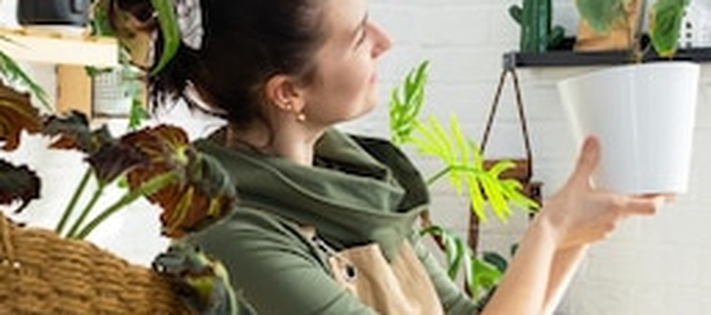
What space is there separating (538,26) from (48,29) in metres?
1.21

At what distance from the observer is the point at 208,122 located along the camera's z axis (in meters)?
2.32

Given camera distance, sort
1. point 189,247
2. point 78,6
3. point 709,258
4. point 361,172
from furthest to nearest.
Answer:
1. point 709,258
2. point 78,6
3. point 361,172
4. point 189,247

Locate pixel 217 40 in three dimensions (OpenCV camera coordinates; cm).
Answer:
(-14, -12, 131)

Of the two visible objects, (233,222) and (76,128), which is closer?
(76,128)

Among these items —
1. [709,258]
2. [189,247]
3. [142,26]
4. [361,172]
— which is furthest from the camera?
[709,258]

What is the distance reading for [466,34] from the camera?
2.84 meters

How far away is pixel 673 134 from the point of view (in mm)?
1337

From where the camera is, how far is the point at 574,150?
271 cm

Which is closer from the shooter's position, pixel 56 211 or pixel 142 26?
pixel 142 26

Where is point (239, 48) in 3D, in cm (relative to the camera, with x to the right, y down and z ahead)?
(-12, -11, 130)

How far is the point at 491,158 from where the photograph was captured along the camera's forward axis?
2822mm

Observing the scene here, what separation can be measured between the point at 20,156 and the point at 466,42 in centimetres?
118

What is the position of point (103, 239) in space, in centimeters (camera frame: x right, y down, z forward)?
(-43, 14, 214)

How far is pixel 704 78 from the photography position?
2.59 meters

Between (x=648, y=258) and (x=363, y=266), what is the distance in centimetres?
144

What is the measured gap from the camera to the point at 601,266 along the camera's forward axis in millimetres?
2718

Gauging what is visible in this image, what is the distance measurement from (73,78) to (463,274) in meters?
0.84

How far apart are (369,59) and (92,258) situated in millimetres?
697

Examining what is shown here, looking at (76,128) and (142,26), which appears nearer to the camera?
(76,128)

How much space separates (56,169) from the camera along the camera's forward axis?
2045 millimetres

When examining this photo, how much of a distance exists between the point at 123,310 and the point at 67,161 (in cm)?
143

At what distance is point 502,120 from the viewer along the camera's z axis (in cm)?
281
